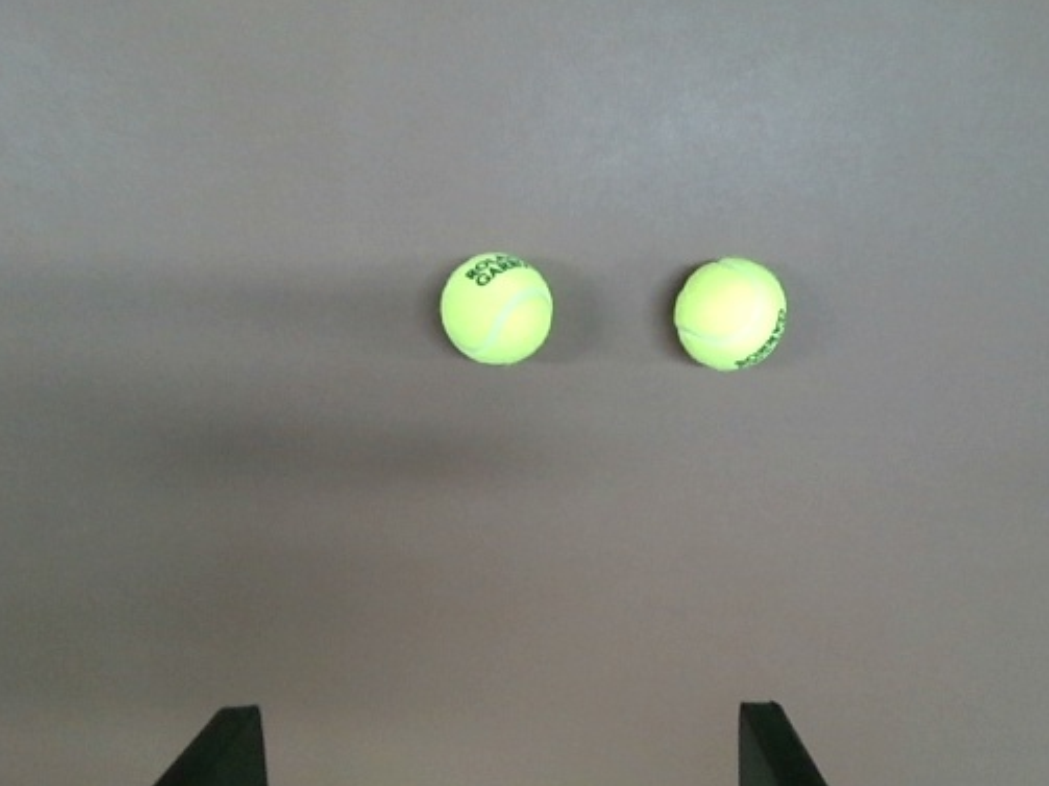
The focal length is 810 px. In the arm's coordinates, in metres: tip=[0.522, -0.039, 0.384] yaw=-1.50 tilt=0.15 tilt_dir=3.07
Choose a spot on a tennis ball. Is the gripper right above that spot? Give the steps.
Tennis ball: at (497, 297)
Spot straight below the gripper: (544, 364)
Error right in the picture ~ -0.024 m
Error up in the picture ~ 0.052 m
Picture right, in the arm's axes = (cos(yaw), sin(yaw)) = (cos(-1.50), sin(-1.50)) = (0.071, -0.997)
Picture up, in the arm's axes = (-sin(yaw), cos(yaw)) = (0.997, 0.071)
Move = error right * picture right + error up * picture up = -0.024 * (0.071, -0.997) + 0.052 * (0.997, 0.071) = (0.050, 0.028) m
New position = tip + move = (0.522, -0.039) + (0.050, 0.028) = (0.572, -0.011) m
Length of the move = sqrt(0.050**2 + 0.028**2) = 0.057 m
Lined up (within 0.02 m)? 0.057 >= 0.02, so no
